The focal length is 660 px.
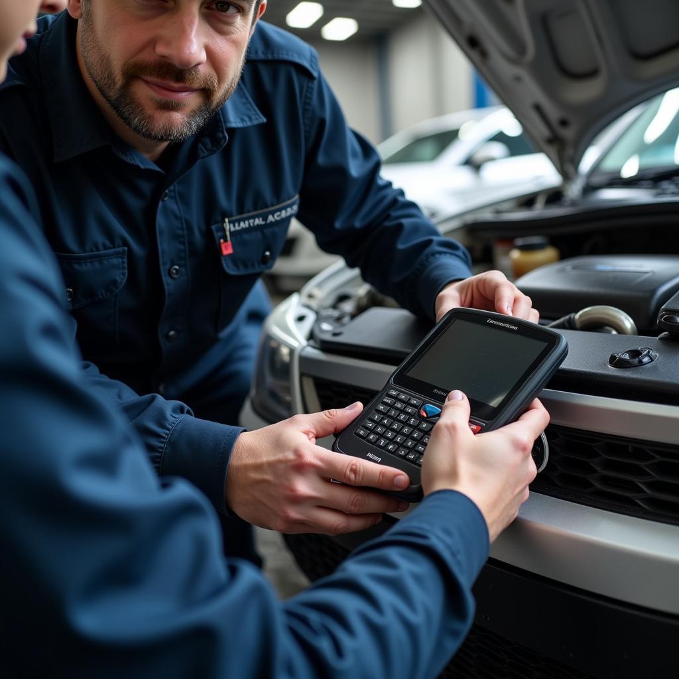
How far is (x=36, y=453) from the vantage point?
14.8 inches

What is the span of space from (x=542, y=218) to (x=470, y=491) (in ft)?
3.39

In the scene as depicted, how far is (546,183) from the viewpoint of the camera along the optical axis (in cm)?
195

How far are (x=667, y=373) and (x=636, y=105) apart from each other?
1059 millimetres

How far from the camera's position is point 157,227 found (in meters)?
1.09

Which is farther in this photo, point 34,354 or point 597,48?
point 597,48

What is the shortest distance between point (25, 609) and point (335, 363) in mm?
748

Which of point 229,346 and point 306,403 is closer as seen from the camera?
point 306,403

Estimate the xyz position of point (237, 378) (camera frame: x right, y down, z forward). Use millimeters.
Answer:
(-227, 86, 1467)

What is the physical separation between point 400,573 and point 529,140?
148 cm

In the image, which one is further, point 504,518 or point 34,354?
point 504,518

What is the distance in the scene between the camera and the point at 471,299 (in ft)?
3.38

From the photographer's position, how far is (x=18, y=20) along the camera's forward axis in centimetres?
44

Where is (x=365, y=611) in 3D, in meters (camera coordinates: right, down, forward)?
(0.02, 0.20, 0.49)

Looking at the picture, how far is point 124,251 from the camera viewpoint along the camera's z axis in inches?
42.1

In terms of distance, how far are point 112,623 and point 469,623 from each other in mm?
288

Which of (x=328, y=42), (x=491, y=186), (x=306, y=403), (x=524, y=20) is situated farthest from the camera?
(x=328, y=42)

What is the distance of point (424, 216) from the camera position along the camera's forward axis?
4.28 feet

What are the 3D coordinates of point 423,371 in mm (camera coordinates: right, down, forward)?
(110, 42, 869)

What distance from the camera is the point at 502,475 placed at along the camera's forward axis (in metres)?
0.61

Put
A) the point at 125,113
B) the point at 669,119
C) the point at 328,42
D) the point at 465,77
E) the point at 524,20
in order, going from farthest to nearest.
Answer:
the point at 328,42
the point at 465,77
the point at 669,119
the point at 524,20
the point at 125,113

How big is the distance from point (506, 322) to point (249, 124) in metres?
0.61

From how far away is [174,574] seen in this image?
1.39 feet
